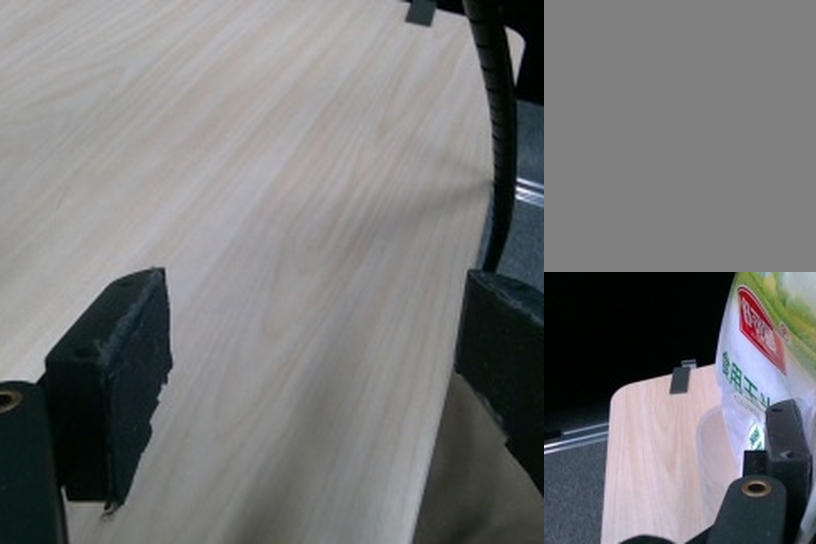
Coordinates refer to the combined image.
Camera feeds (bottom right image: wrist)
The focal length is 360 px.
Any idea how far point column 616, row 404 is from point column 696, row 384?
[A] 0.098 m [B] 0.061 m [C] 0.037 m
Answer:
A
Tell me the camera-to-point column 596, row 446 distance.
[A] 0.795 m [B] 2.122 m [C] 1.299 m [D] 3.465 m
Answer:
C
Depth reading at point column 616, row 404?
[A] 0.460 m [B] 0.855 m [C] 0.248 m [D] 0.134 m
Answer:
A
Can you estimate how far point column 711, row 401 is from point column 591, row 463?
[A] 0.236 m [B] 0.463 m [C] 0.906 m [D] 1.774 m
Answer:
C
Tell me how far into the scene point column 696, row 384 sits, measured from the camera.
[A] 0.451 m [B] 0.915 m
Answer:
A
